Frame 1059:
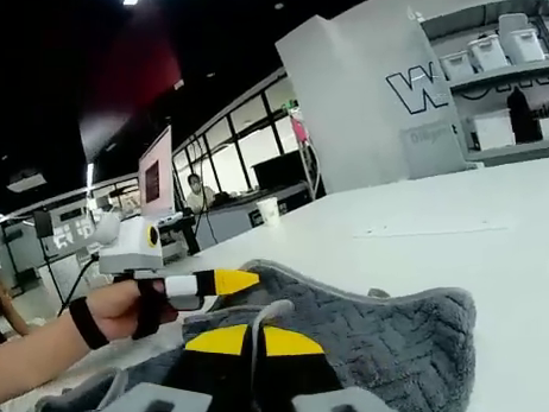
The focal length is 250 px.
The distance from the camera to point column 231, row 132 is 4.8 meters.
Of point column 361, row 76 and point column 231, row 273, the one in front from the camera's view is point column 231, row 273.
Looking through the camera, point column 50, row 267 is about 2.3 meters away.
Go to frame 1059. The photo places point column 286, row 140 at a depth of 3.9 meters.
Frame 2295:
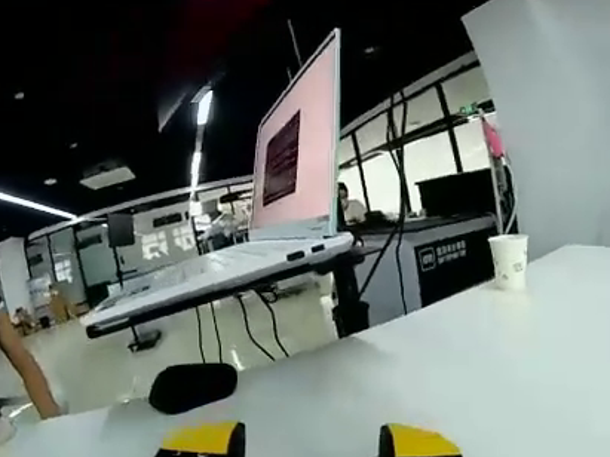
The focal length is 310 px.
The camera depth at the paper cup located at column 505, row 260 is 0.4 meters.
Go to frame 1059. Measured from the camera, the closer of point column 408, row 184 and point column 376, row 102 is point column 408, row 184.
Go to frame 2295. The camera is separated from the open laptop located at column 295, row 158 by 0.4 meters.
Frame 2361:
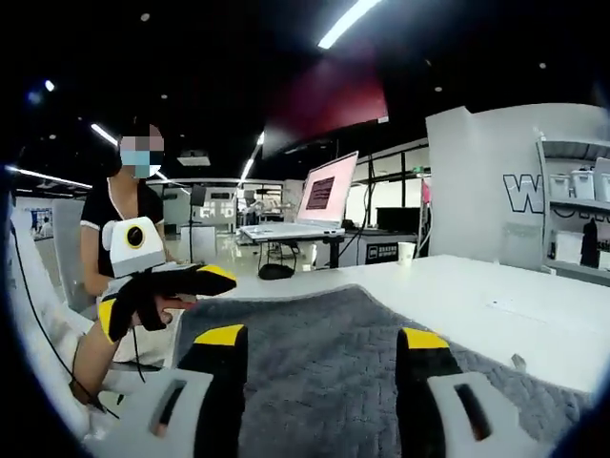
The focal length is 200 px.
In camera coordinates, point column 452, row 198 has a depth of 2.1 meters.
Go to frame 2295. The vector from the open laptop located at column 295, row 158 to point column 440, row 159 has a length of 3.7 meters.
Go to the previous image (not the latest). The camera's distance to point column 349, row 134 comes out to 5.2 meters.
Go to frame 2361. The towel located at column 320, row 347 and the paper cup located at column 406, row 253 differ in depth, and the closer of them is the towel.
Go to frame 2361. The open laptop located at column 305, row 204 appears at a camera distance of 0.8 meters.
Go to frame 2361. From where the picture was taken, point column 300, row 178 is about 6.2 meters away.
